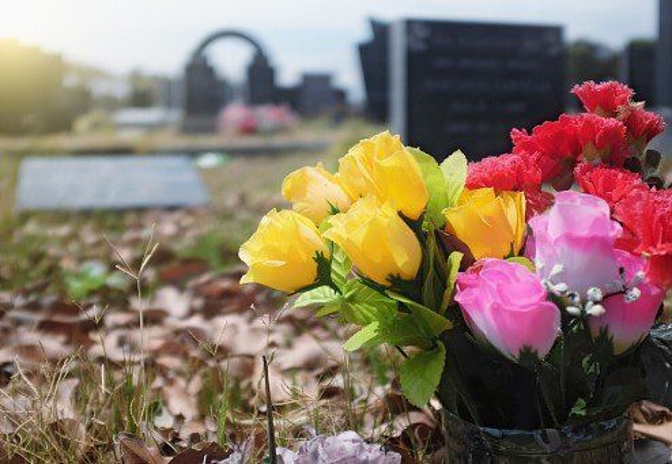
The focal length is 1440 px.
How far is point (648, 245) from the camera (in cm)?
90.6
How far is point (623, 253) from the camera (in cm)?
95.1
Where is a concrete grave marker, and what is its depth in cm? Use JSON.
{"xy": [109, 183], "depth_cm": 440.8}
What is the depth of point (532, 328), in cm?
91.7
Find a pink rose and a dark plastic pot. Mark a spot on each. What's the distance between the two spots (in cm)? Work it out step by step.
Pink rose: pixel (508, 308), depth ~ 91.0 cm
Dark plastic pot: pixel (539, 444), depth ~ 97.7 cm
Offset across the image ~ 10.1 cm
Depth offset = 97.7 - 91.0 = 6.7 cm
Straight-line distance = sqrt(offset across the image**2 + depth offset**2) = sqrt(10.1**2 + 6.7**2) = 12.1 cm
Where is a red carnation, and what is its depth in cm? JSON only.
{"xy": [608, 183], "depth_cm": 97.9}
